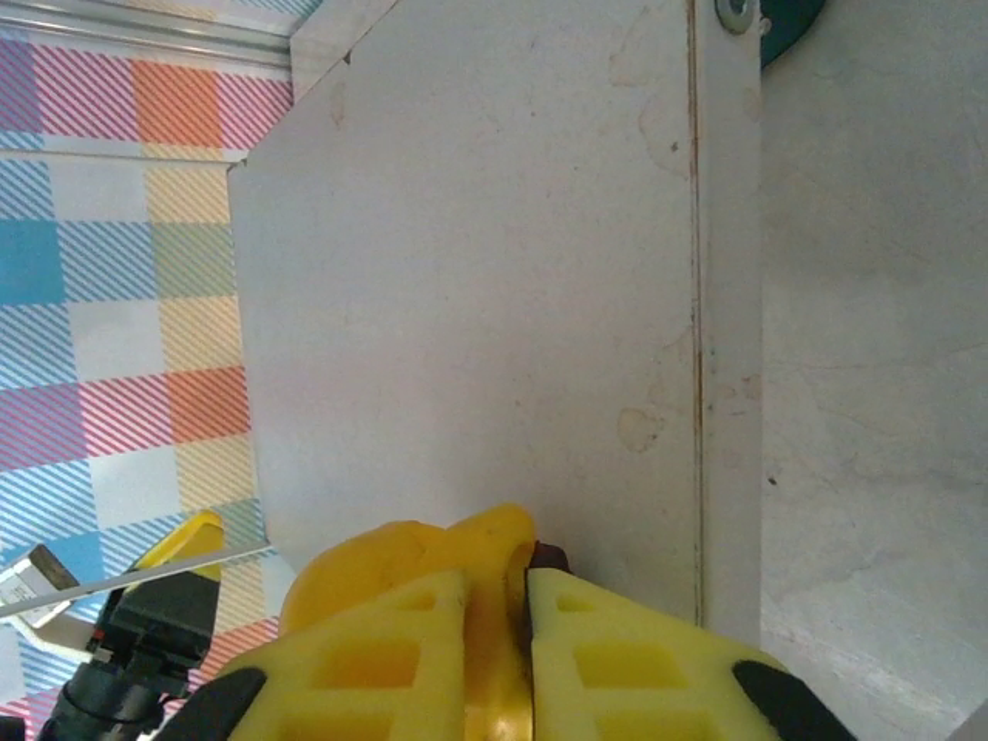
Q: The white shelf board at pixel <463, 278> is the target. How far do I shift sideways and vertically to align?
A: Left: 7mm, up: 33mm
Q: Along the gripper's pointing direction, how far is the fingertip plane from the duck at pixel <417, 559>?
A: 10mm
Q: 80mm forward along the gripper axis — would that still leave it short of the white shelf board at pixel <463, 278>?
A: No
